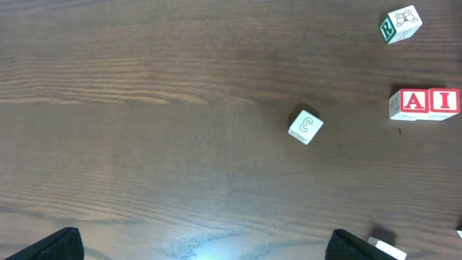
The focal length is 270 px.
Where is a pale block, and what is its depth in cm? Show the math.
Location: (409, 99)
Opposite edges: (409, 89), (409, 120)
Apparent size = 120 - 89 = 31 px
Actual size ≈ 3.8 cm
Depth = focal length * actual size / apparent size = 270 * 3.8 / 31 = 33.1 cm
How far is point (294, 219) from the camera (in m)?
0.346
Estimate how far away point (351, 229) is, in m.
0.329
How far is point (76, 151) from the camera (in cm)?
43.7
